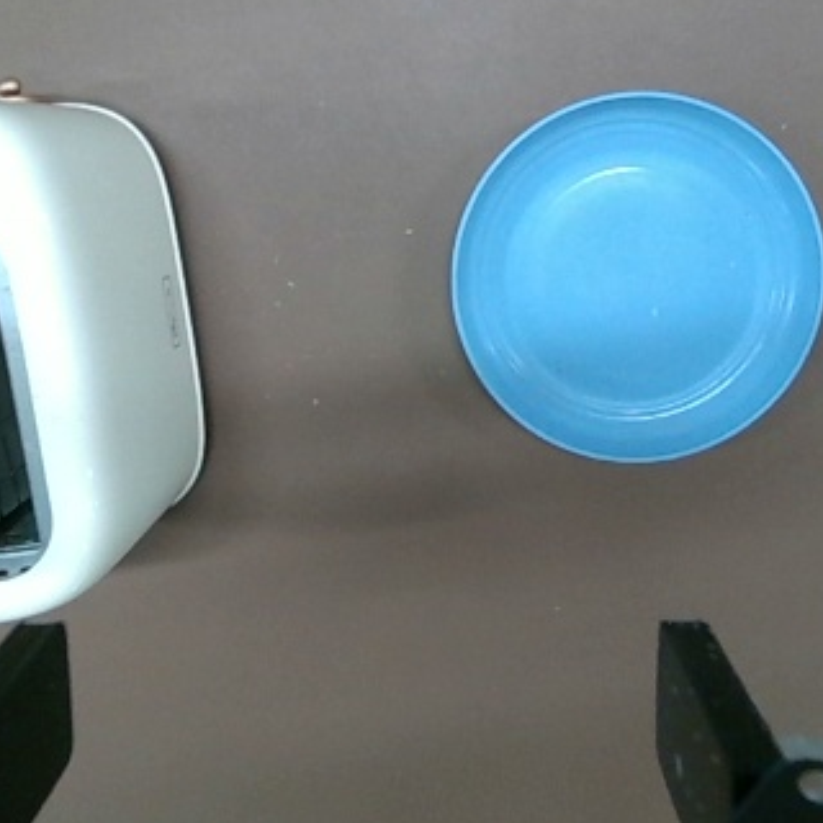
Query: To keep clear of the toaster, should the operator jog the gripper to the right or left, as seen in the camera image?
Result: right
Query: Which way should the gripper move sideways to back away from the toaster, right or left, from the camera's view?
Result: right
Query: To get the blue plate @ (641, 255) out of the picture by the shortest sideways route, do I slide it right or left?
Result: right
